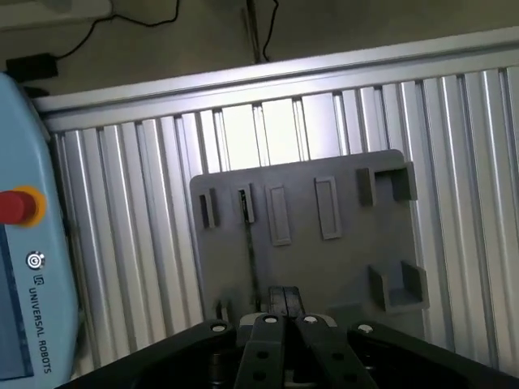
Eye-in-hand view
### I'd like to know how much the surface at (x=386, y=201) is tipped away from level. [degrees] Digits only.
3

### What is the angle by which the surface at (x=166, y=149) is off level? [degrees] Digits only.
0

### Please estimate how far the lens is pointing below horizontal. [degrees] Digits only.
88

